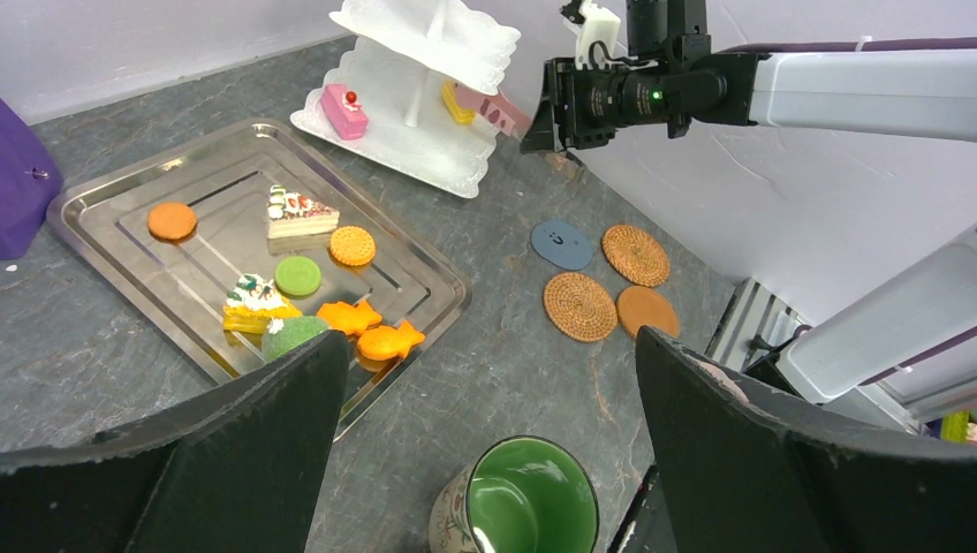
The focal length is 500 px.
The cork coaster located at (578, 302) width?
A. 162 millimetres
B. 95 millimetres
B.
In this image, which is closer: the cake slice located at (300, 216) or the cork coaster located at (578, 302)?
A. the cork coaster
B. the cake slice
B.
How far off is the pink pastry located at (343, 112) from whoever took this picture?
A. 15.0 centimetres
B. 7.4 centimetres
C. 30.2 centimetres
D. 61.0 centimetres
D.
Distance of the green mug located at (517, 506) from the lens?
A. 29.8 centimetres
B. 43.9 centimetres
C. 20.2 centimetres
B.
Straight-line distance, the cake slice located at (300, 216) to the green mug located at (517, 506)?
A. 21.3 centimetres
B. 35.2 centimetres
B.
